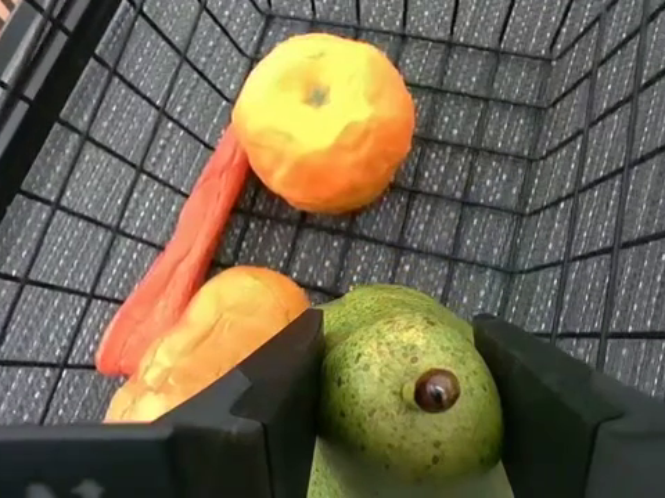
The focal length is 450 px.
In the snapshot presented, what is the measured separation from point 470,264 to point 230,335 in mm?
116

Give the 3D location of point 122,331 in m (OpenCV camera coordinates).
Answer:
(-0.091, 0.036, 0.200)

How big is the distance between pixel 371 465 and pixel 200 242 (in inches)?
5.60

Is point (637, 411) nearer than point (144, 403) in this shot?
Yes

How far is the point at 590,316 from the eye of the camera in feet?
0.651

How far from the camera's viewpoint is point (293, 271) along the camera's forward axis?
0.764 ft

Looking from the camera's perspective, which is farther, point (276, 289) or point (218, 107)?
point (218, 107)

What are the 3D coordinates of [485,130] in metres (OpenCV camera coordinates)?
(0.077, -0.059, 0.220)

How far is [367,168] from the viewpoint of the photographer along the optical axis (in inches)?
6.80

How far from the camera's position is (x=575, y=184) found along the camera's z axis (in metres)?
0.188

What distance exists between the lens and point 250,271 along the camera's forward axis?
17.7 cm

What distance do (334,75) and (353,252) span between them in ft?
0.290

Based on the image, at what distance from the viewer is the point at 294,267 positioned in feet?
0.766

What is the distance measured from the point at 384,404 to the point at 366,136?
0.355 feet

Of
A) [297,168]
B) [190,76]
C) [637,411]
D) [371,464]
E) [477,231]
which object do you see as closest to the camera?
[637,411]

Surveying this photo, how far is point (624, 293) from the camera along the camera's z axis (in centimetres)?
19.7

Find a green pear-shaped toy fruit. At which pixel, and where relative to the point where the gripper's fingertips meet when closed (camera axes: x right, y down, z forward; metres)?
(406, 394), offset (-0.003, 0.008, -0.023)

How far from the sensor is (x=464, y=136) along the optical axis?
0.221 meters
